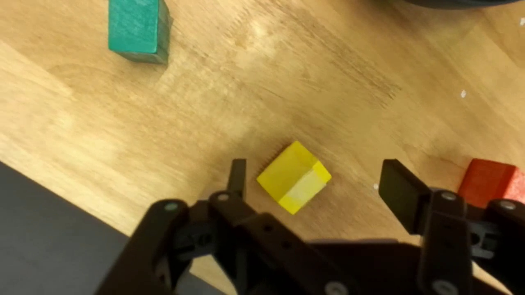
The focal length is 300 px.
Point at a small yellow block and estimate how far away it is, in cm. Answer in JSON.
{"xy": [296, 176], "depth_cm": 20.9}
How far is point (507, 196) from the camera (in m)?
0.23
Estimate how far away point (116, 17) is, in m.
0.17
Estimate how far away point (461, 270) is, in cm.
7.4
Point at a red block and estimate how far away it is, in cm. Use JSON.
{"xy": [493, 179], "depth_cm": 24.0}
